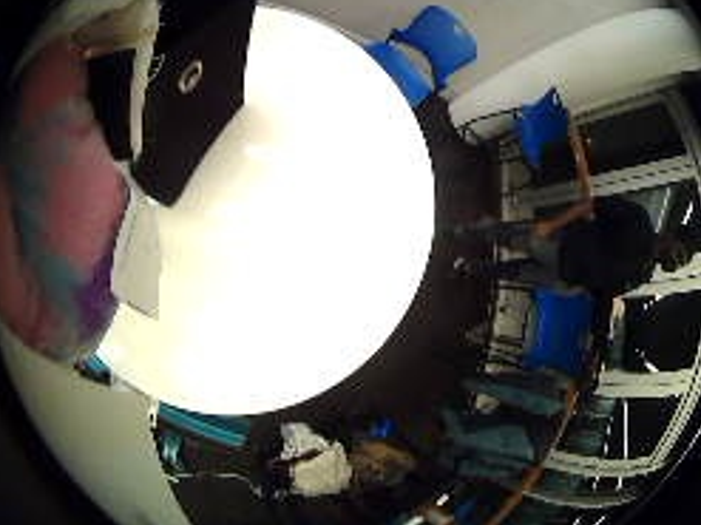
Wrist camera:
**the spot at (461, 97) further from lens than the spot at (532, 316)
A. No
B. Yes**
B. Yes

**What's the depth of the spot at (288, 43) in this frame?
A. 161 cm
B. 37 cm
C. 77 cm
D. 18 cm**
B. 37 cm

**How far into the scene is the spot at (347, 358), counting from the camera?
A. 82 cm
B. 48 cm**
B. 48 cm

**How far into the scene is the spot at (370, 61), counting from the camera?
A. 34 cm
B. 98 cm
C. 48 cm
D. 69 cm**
C. 48 cm

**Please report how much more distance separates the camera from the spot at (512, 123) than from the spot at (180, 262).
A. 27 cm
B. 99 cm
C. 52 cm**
B. 99 cm

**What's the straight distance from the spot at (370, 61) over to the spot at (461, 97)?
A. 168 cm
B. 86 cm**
A. 168 cm

